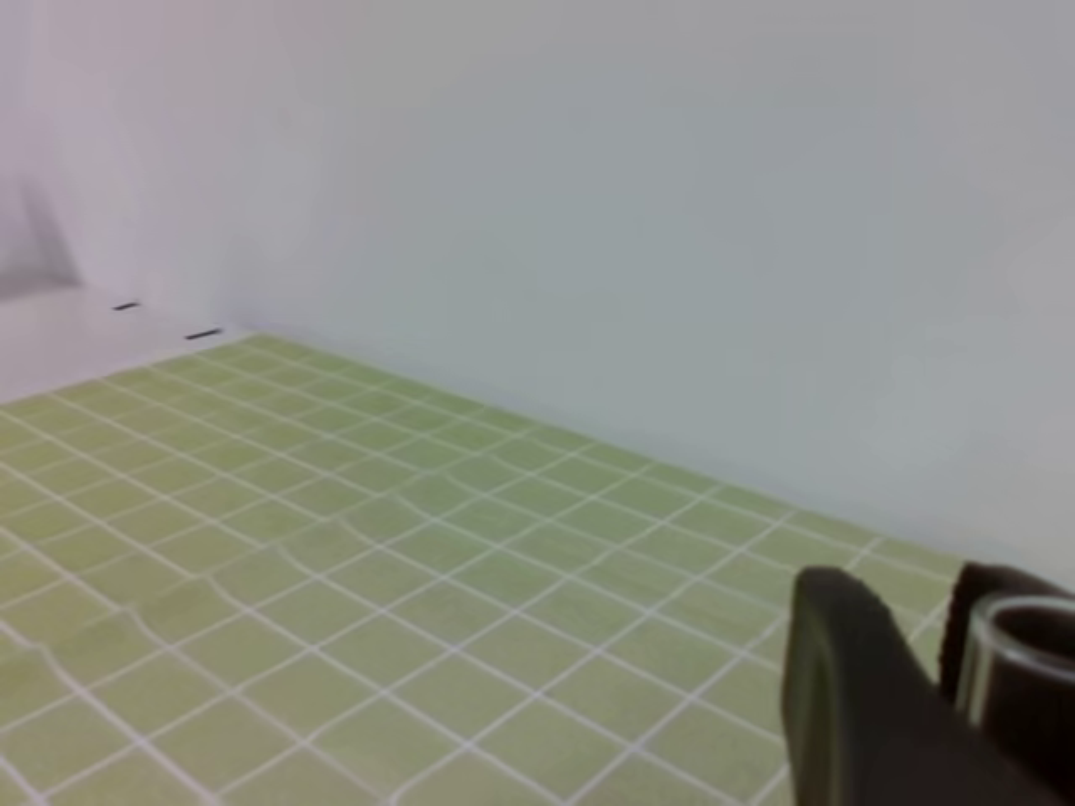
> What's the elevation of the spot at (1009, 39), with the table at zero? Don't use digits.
Twenty-four centimetres
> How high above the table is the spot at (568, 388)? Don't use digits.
Three centimetres
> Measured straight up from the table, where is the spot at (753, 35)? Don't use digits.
Twenty-four centimetres
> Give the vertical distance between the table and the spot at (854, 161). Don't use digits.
Eighteen centimetres
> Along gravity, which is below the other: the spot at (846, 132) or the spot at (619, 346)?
The spot at (619, 346)
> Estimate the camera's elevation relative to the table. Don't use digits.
Twenty-five centimetres
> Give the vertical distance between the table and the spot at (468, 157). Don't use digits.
Seventeen centimetres
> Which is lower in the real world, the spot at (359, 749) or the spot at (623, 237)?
The spot at (359, 749)
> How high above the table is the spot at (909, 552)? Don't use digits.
Zero centimetres
